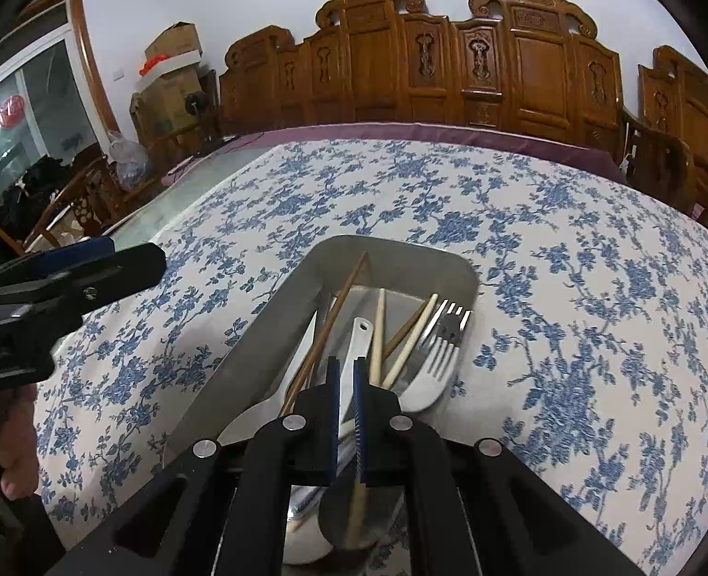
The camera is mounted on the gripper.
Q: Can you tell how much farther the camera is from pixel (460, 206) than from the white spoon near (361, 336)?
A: It's 12.5 cm farther away.
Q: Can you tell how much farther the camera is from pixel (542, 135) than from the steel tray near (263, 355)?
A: It's 59.7 cm farther away.
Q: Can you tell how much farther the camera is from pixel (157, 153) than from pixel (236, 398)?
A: It's 108.2 cm farther away.
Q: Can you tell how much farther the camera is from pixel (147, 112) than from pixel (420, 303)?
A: It's 97.8 cm farther away.
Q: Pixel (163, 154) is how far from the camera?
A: 127.2 cm.
